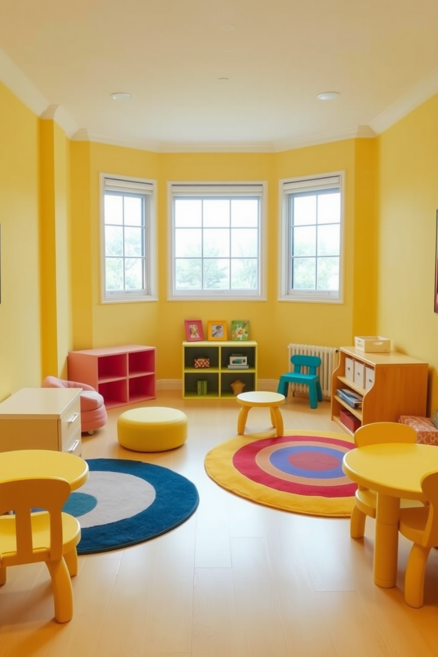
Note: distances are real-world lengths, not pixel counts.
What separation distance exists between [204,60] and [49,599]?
11.4ft

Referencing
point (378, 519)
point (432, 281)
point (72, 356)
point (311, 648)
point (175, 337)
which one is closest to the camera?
point (311, 648)

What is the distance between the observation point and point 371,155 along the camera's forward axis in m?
5.86

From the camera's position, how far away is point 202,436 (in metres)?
5.02

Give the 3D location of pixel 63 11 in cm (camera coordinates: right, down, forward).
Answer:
(-88, -180, 327)

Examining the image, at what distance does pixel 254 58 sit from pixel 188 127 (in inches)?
76.2

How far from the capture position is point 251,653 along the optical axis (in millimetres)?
2209

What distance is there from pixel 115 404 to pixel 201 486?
7.58ft

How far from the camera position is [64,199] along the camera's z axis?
18.3ft

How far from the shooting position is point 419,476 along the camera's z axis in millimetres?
2645

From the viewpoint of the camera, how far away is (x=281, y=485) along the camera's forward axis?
3838mm

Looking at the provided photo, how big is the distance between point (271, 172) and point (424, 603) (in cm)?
508

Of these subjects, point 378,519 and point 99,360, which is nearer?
point 378,519

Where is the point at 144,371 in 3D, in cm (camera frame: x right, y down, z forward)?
(-83, 48, 641)

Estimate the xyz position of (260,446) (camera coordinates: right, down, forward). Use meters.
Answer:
(0.34, 0.96, 4.67)

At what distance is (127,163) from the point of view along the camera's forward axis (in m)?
6.34

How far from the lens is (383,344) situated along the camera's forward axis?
512 centimetres

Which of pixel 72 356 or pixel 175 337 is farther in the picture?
pixel 175 337

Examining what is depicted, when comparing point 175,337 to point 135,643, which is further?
point 175,337

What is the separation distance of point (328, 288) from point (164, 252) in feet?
6.33

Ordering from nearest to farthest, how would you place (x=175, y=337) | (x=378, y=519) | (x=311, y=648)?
(x=311, y=648) → (x=378, y=519) → (x=175, y=337)

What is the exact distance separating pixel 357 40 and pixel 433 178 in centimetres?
128

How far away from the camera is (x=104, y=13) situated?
10.8 feet
